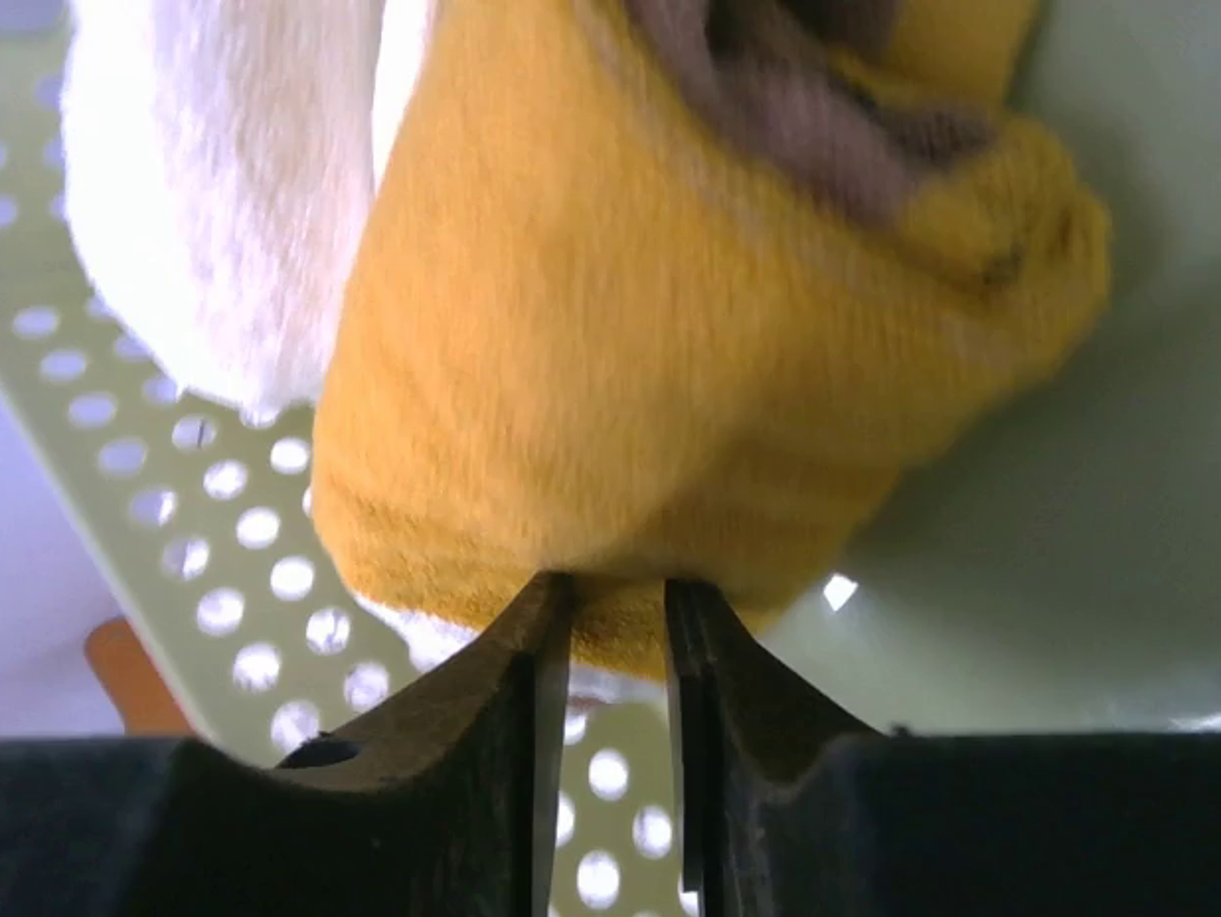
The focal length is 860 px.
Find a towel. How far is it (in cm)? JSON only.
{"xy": [732, 255], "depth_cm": 9.2}
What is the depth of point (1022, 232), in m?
0.092
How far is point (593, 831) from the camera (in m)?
0.175
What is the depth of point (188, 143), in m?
0.132
